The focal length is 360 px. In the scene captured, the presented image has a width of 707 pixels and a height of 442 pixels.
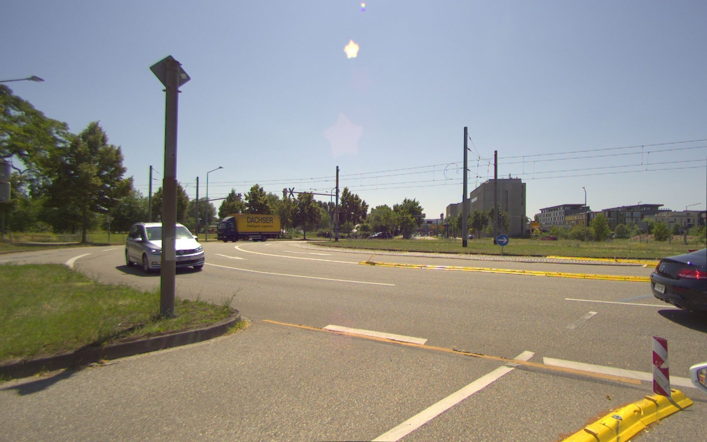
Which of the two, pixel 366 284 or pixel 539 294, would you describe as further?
pixel 366 284

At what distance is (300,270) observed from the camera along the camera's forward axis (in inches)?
469

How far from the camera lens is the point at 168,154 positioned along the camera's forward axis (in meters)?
5.39

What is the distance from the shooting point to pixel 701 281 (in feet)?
17.7

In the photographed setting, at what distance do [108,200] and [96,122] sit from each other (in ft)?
24.1

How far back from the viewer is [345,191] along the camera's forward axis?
74663 mm

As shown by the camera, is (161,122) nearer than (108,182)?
Yes

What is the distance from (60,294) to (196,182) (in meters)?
47.0

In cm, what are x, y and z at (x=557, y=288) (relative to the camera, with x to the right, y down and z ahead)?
(471, 145, 848)

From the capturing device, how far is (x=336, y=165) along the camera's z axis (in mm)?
43322

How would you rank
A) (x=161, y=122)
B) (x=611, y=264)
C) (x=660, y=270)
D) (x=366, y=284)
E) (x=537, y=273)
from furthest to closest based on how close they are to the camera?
(x=537, y=273), (x=366, y=284), (x=611, y=264), (x=660, y=270), (x=161, y=122)

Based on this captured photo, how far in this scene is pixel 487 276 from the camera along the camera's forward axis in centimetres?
1039

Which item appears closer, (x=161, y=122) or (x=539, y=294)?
(x=161, y=122)

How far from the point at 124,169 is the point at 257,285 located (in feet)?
123

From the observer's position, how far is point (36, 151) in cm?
3560

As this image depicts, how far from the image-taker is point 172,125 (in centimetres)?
537

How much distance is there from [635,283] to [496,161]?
28.0 meters

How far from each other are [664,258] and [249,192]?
62350 millimetres

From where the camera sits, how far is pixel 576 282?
9309 mm

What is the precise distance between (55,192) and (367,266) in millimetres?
33496

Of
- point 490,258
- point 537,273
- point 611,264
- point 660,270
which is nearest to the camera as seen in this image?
point 660,270

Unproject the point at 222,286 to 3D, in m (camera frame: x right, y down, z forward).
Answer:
(-3.24, 1.46, 8.77)

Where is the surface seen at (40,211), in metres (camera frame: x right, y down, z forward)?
(-60.64, -2.16, 69.67)
